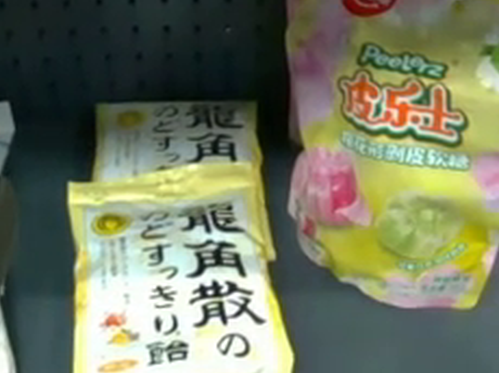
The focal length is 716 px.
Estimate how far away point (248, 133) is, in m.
0.533
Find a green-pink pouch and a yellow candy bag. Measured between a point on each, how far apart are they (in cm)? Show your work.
Green-pink pouch: pixel (419, 94), depth ≈ 37.3 cm
Yellow candy bag: pixel (174, 304), depth ≈ 41.6 cm
Offset across the image ≈ 17.4 cm
Depth offset = 41.6 − 37.3 = 4.3 cm
Distance = √(offset across the image² + depth offset²) = √(17.4² + 4.3²) = 17.9 cm
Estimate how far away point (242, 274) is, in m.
0.432
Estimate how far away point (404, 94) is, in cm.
37.8
